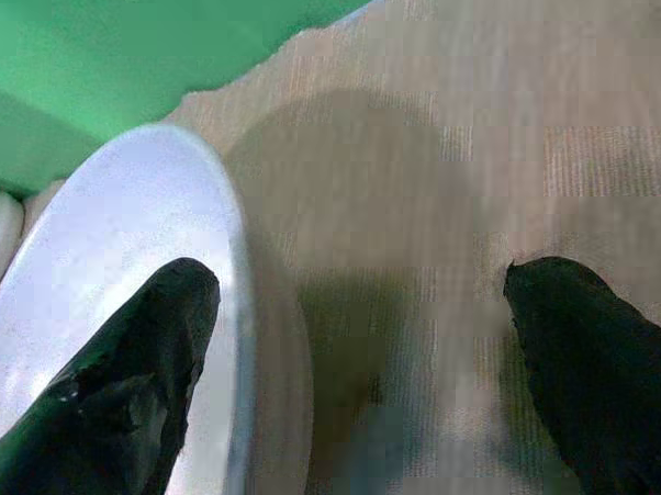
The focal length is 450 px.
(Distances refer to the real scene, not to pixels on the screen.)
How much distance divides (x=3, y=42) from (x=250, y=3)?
5.25 inches

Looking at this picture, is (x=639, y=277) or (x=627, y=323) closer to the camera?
(x=627, y=323)

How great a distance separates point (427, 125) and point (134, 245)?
0.119 meters

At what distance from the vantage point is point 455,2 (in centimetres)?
14.6

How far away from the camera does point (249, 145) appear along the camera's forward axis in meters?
0.198

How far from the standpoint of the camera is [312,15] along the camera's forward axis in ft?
0.574

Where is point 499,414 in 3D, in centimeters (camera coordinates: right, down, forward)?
(3.6, 3.6, 9.5)

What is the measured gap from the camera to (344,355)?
0.124 metres

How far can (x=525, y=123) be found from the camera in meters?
0.116

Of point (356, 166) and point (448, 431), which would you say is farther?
point (356, 166)

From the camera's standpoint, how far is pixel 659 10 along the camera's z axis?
0.344 feet

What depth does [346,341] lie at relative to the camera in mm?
125

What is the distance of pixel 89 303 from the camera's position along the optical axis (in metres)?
0.183

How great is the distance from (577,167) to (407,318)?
55 millimetres

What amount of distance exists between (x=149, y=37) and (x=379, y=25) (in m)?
0.104

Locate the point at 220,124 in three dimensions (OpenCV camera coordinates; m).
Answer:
(-0.055, -0.061, 0.220)

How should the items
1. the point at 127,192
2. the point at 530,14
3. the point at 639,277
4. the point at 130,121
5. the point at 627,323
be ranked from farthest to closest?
1. the point at 130,121
2. the point at 127,192
3. the point at 530,14
4. the point at 639,277
5. the point at 627,323

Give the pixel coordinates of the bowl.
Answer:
(114, 304)
